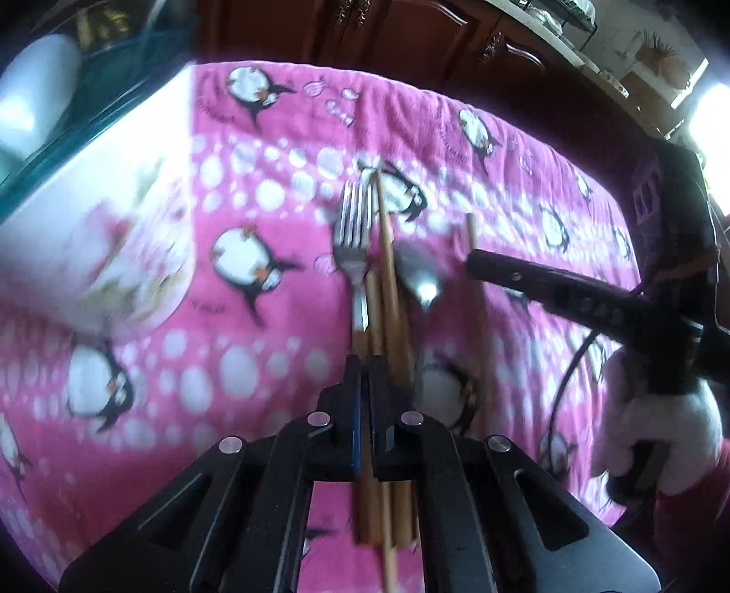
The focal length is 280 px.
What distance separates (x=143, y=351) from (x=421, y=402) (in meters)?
0.148

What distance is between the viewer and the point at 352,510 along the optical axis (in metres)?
0.108

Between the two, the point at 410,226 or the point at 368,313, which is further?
the point at 410,226

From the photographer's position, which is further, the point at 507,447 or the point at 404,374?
the point at 404,374

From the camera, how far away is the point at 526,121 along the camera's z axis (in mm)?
781

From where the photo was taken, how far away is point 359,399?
0.094 meters

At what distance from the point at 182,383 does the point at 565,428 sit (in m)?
0.252

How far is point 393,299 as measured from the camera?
152 millimetres

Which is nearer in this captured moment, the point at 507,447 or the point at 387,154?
the point at 507,447

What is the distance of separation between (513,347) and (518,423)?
5.3 centimetres

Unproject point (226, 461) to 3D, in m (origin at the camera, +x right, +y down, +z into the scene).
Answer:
(-0.037, 0.044, 0.061)

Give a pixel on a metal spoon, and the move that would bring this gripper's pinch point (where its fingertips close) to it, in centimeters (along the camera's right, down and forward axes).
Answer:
[418, 274], offset (3.4, -4.9, 3.4)

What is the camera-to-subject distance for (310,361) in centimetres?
13.4

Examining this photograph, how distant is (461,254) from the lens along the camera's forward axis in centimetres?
19.4

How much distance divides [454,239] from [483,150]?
10.2cm

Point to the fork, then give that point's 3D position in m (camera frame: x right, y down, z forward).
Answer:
(352,237), at (-0.005, -0.037, 0.171)

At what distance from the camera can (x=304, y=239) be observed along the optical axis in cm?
16.0

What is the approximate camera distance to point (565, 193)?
25.1cm

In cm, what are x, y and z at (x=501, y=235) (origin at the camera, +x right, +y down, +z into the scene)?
(11.9, -5.4, 21.5)
